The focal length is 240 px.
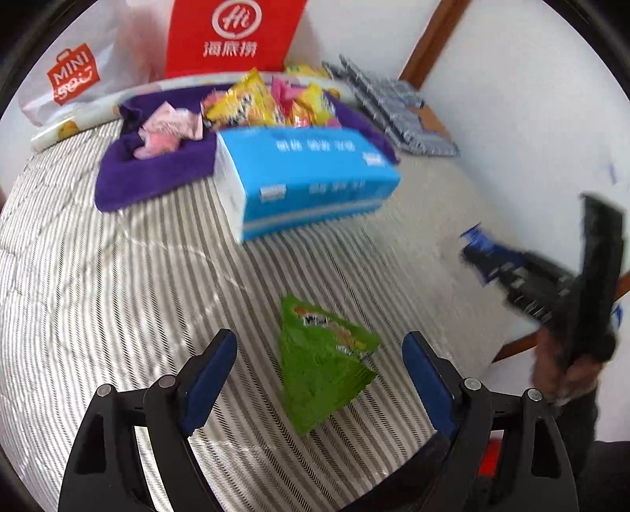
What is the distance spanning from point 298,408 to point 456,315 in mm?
189

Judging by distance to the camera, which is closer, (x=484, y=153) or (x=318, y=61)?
(x=318, y=61)

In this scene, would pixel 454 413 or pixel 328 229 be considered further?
pixel 328 229

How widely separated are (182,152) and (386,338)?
9.26 inches

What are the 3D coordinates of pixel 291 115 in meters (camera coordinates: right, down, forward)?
(-0.033, -0.178, 0.242)

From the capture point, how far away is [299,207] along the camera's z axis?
18.4cm

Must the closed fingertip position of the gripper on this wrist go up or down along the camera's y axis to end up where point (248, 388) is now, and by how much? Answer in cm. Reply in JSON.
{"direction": "down", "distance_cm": 4.0}

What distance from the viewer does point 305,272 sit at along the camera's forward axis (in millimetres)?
191

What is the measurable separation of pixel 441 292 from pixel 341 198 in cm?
14.0

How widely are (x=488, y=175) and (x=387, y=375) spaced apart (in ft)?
2.120

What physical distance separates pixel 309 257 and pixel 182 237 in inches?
4.22

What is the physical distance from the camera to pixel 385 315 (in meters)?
0.193

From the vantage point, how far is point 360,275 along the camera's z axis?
206 mm

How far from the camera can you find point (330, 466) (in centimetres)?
11.9

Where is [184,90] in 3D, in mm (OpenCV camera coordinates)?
(-206, -271, 250)

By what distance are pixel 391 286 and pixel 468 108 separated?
657 millimetres

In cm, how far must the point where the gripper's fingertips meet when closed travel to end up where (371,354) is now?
6.4

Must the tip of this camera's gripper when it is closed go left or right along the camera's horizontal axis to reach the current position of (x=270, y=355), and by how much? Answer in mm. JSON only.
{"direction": "left", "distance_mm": 32}

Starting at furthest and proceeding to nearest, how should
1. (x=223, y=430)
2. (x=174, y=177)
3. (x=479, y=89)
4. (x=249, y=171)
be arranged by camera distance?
(x=479, y=89), (x=174, y=177), (x=249, y=171), (x=223, y=430)

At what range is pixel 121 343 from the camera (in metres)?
0.115

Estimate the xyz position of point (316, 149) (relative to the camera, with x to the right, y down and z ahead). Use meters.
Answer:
(-0.003, -0.099, 0.184)

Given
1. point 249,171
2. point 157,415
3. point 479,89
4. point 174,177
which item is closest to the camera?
point 157,415

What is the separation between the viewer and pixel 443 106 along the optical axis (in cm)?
54.9

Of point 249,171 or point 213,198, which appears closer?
point 249,171

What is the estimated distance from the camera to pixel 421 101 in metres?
0.513

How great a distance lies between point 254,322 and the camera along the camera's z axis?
0.157m

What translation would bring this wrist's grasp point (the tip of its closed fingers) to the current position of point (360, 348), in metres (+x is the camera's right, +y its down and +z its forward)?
(0.026, 0.017, 0.020)
